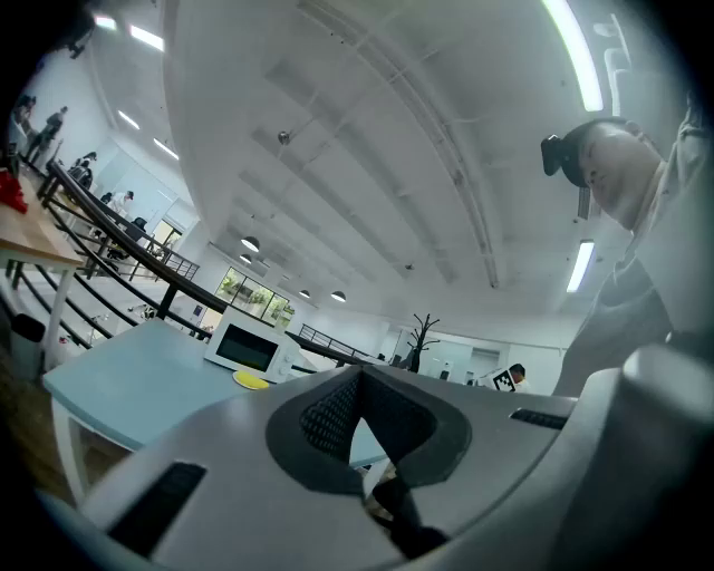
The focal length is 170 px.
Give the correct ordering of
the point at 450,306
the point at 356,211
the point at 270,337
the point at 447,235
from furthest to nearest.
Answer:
the point at 450,306, the point at 356,211, the point at 447,235, the point at 270,337

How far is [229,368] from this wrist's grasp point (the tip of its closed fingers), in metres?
0.92

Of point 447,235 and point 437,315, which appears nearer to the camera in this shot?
point 447,235

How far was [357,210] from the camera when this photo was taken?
3.54 m

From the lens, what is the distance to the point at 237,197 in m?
4.15

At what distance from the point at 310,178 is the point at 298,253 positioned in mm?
3461

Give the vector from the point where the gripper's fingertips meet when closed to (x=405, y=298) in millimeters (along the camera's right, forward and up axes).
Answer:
(1457, 5061, -397)

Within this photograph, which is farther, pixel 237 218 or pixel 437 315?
pixel 237 218

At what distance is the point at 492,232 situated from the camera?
2.22 m

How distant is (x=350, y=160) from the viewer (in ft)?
8.03

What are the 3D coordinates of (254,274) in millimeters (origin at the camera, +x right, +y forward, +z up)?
(-4462, 6566, 393)

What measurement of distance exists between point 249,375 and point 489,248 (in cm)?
351.6

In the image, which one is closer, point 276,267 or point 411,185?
point 411,185

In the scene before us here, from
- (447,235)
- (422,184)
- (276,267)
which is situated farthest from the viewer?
(276,267)

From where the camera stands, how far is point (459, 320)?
3.79 meters

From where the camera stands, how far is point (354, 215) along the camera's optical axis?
376.0 centimetres

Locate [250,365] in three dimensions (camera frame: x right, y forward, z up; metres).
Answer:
(-0.546, 0.716, -0.411)

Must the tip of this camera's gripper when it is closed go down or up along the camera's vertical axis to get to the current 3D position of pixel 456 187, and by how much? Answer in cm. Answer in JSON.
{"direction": "up", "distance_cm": 137.0}

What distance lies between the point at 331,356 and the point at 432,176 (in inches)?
105.80

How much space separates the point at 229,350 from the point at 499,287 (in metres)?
4.70

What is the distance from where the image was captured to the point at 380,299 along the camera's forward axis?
5.82 m

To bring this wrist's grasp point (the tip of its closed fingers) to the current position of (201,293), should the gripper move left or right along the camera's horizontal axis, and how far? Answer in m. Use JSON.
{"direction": "left", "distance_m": 0.956}

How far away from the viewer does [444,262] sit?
3770mm

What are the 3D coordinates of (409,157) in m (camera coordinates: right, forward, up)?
(0.726, 2.012, 1.799)

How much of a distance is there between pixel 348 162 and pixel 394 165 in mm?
804

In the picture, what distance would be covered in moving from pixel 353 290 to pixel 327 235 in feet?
9.58

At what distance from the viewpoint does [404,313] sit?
16.399ft
